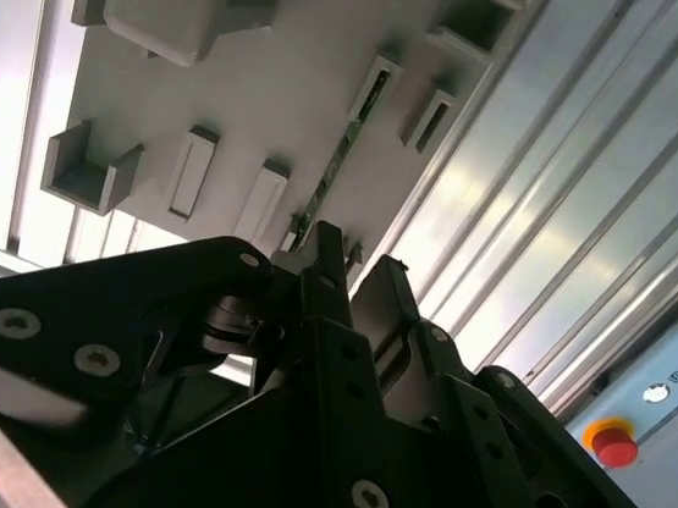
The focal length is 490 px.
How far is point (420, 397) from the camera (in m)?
0.11
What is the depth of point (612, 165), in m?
0.29
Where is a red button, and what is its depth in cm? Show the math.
Pixel: (615, 451)
Endpoints: (601, 431), (627, 465)
Size in pixels = √((627 - 601)² + (465 - 431)²) = 43 px
True size ≈ 3.0 cm
Distance = focal length × true size / size in pixels = 490 × 3.0 / 43 = 34.2 cm
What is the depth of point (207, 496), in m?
0.06
